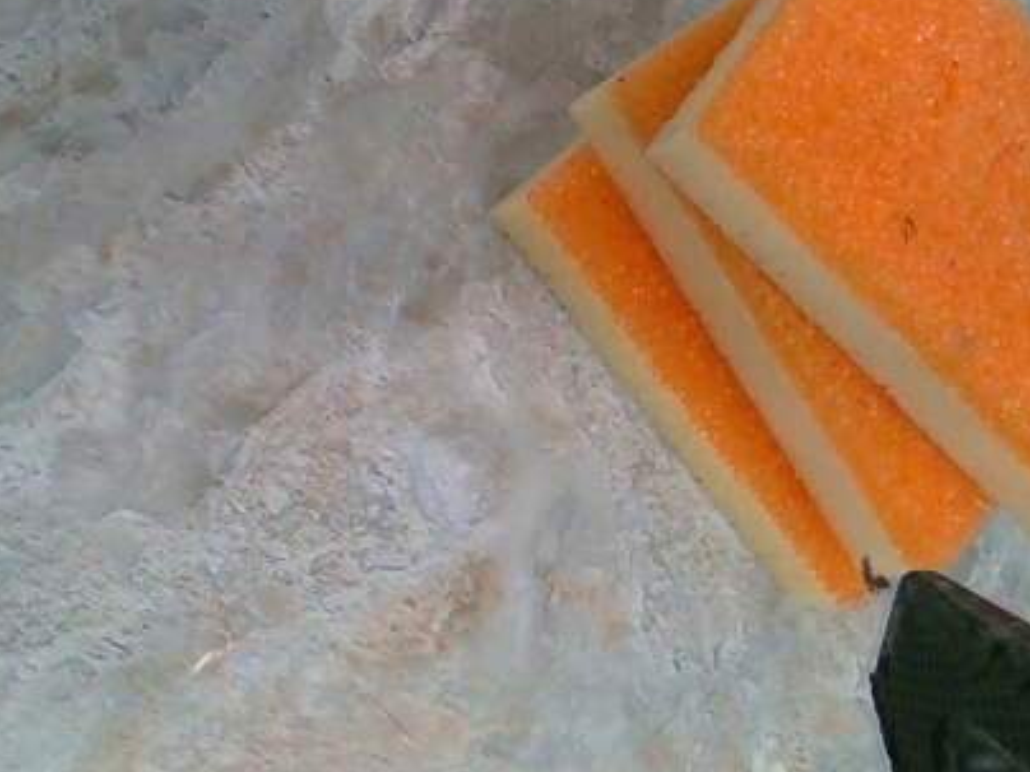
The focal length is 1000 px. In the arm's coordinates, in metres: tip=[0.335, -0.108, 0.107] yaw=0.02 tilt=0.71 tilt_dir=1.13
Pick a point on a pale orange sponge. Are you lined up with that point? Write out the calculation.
Pale orange sponge: pixel (888, 138)
Going straight down, the gripper lands at: (209, 537)
Offset right in the image: about 0.105 m
Offset up in the image: about 0.069 m
Image right, in the arm's axes = (cos(yaw), sin(yaw)) = (cos(0.02), sin(0.02)) = (1.000, 0.020)
Image up, in the arm's axes = (-sin(yaw), cos(yaw)) = (-0.020, 1.000)
Move = offset right * image right + offset up * image up = 0.105 * (1.000, 0.020) + 0.069 * (-0.020, 1.000) = (0.104, 0.071) m
Target = tip + move = (0.335, -0.108) + (0.104, 0.071) = (0.439, -0.037) m
Length of the move = sqrt(0.104^2 + 0.071^2) = 0.126 m
Lined up (within 0.02 m)? 0.126 >= 0.02, so no
